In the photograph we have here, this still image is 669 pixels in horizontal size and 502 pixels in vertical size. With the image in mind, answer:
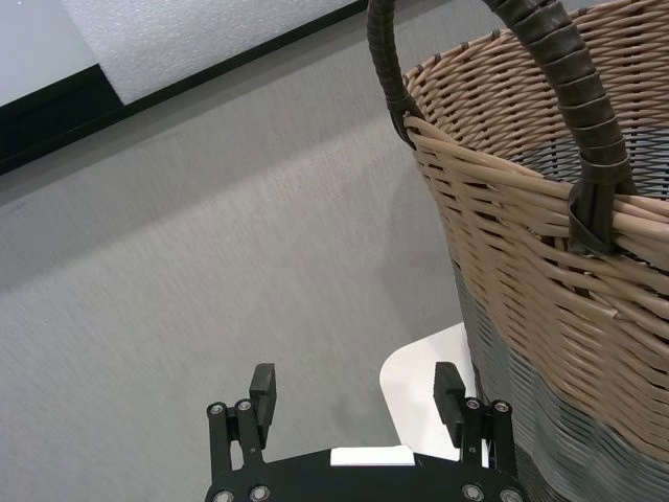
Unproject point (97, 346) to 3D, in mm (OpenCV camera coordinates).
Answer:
(-311, 123, 546)

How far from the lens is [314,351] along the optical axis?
63.8 cm

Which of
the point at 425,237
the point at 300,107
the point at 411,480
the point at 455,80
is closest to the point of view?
the point at 411,480

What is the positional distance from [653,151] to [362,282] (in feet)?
1.211

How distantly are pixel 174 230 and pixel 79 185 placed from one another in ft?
0.368

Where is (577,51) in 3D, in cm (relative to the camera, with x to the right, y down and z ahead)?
(6.8, -5.6, 11.2)

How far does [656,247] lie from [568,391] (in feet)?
0.347

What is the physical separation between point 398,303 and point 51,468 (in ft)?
1.907

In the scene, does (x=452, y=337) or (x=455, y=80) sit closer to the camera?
(x=455, y=80)

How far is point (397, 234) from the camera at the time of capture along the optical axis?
587 mm

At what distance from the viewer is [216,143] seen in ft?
1.567

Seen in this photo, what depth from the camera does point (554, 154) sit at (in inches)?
17.22

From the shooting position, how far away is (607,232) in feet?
0.436

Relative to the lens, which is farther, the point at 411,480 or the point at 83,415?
the point at 83,415

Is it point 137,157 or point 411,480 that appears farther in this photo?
point 137,157

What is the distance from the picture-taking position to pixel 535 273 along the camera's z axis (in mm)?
181

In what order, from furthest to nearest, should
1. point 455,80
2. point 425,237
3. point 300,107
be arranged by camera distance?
1. point 425,237
2. point 300,107
3. point 455,80

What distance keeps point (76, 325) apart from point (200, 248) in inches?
7.50

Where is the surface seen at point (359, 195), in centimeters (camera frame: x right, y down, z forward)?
(3.9, -8.0, 54.7)

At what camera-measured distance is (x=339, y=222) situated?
0.557 m

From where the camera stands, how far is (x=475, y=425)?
0.135m

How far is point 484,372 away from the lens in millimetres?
313

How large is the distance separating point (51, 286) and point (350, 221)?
1.260 feet
